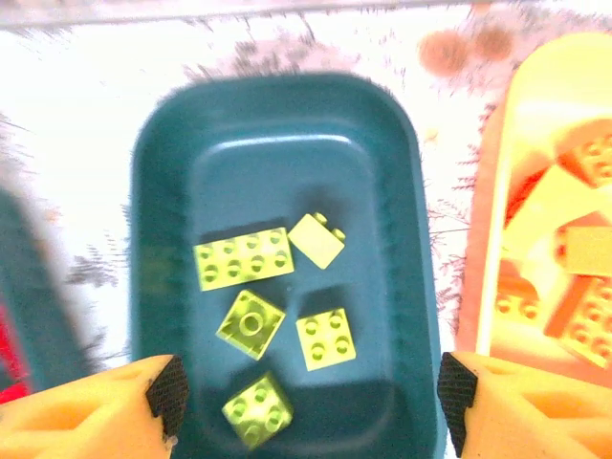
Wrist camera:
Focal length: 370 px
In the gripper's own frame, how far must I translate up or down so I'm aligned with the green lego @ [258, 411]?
12.9 cm down
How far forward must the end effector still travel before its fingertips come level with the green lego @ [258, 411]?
9.2 cm
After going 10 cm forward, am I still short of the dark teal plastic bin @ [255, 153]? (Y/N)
Y
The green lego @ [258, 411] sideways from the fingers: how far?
3.2 cm to the left
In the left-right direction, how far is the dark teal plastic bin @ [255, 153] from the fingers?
3.8 cm to the left
